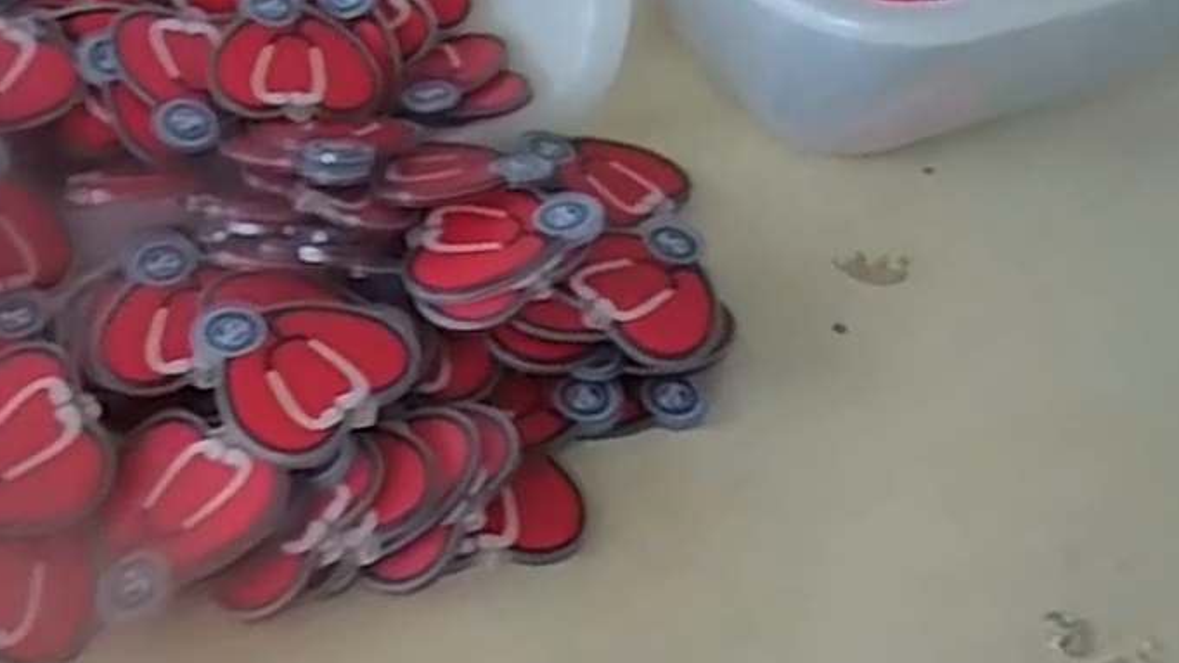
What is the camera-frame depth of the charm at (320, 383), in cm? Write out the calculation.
Opposite edges: (195, 357), (420, 357)
Physical span across the line of sight ~ 5.7 cm
Apparent span = 420 - 195 = 225 px
Focal length ~ 1270 px
Distance from the camera = focal length * physical span / apparent span = 1270 * 5.7 / 225 = 32.2 cm
